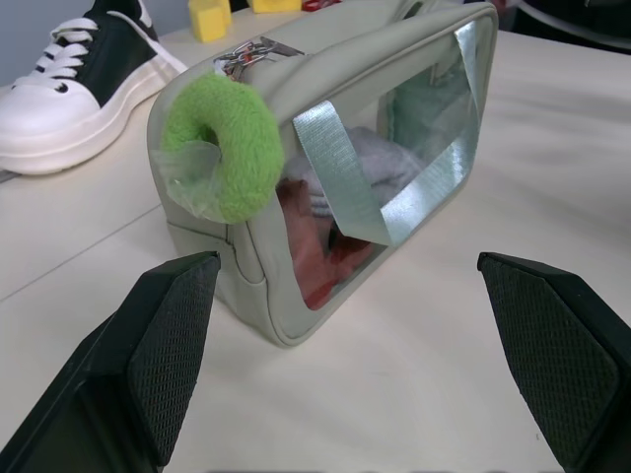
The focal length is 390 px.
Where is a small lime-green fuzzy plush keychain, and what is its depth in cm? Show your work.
Pixel: (224, 186)
Opposite edges: (202, 217), (243, 84)
Size in the image = sqrt((243 - 202)^2 + (217 - 84)^2) = 139 px
True size: about 5.3 cm
Depth = focal length * true size / size in the image = 390 * 5.3 / 139 = 14.9 cm
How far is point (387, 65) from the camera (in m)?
0.203
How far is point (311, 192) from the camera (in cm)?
21.9
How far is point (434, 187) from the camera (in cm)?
27.0
